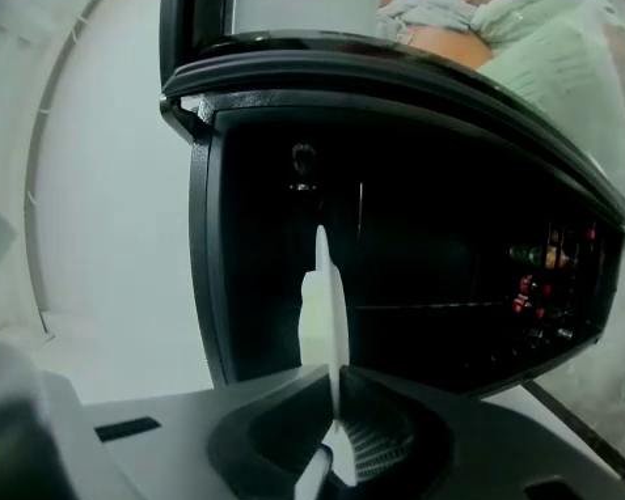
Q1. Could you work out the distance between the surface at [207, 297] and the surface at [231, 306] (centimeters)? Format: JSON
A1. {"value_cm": 2.5}

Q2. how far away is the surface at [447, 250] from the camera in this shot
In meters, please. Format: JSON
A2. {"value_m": 0.443}

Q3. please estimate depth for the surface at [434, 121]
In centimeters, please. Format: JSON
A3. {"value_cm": 16.1}

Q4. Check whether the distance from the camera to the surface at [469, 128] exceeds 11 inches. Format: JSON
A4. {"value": false}

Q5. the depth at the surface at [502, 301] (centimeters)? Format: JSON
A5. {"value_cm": 44.3}

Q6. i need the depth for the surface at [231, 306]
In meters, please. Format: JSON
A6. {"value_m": 0.193}

